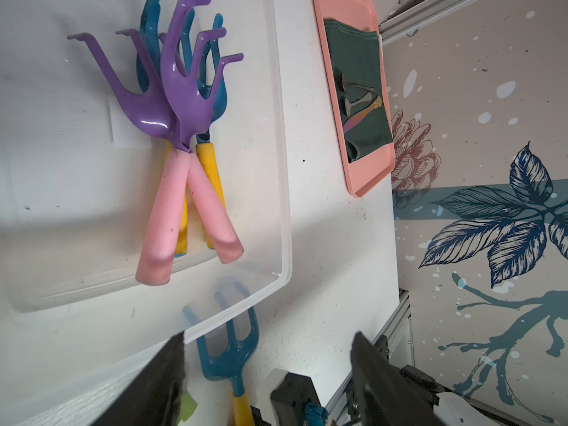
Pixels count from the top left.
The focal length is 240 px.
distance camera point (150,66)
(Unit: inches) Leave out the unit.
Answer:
7.1
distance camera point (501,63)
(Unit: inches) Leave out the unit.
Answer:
22.3
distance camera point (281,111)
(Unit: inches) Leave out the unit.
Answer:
13.6
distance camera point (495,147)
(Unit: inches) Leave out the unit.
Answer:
23.6
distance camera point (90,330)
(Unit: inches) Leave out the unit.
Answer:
7.2
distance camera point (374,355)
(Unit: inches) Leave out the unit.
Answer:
3.3
